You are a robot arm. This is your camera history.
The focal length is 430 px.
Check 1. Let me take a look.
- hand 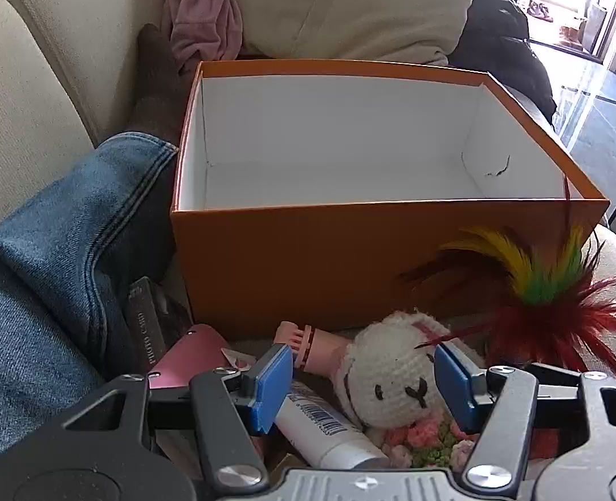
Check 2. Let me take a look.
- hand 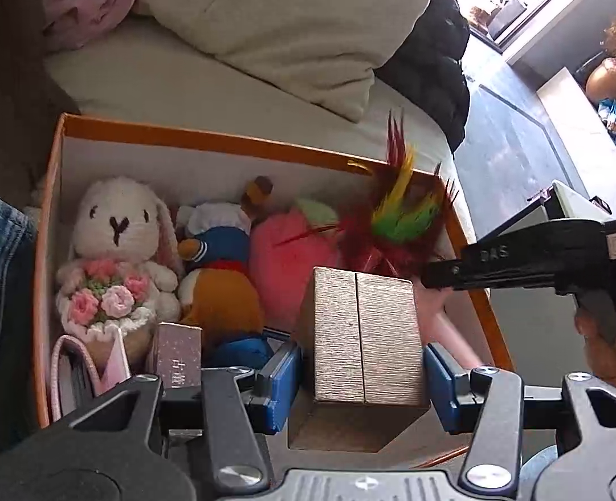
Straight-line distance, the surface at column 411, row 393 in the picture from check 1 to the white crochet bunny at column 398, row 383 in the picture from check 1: 0.8 cm.
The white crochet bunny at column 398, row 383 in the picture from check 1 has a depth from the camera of 20.4 cm.
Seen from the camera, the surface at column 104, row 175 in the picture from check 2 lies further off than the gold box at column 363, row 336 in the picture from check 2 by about 11.5 cm.
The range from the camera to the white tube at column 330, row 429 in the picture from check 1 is 20.1 cm.
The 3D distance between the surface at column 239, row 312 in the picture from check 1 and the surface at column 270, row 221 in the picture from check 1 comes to 7.5 cm.
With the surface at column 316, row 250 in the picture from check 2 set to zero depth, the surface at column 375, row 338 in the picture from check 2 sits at -14.8 cm.
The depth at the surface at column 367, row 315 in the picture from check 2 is 13.6 cm.
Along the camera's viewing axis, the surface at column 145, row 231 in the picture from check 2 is 23.7 cm out.
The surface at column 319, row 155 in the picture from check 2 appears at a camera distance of 27.1 cm.
